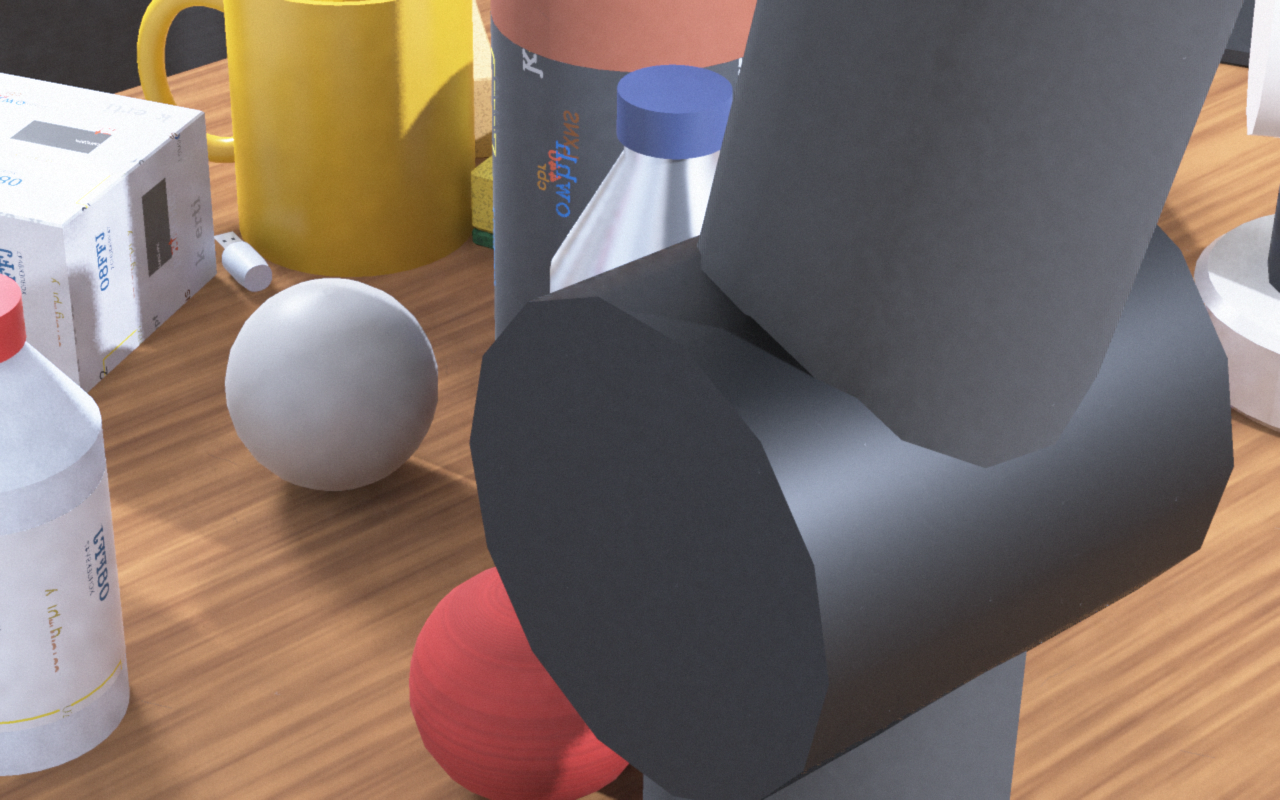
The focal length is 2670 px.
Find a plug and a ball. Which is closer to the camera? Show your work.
Plug: pixel (243, 262), depth ≈ 95.4 cm
Ball: pixel (332, 384), depth ≈ 80.6 cm
Compare the depths: 80.6 < 95.4
Closer to the camera: ball
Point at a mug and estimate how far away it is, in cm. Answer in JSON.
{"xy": [341, 127], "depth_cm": 93.7}
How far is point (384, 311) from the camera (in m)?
0.82
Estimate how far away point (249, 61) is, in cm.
94.0
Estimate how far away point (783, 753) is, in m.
0.50
